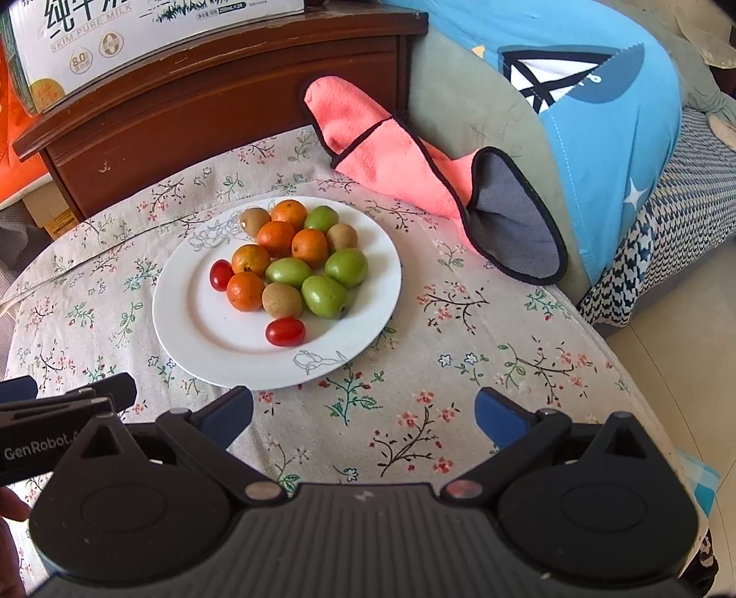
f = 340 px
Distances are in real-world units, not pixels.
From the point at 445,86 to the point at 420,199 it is one hundred forty-nine millimetres.
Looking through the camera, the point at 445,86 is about three hundred nineteen millimetres away.
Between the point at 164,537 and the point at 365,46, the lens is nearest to the point at 164,537.
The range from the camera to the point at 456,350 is two hundred thirty-seven millimetres.
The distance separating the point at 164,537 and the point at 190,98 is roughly three hundred eighty-five millimetres.
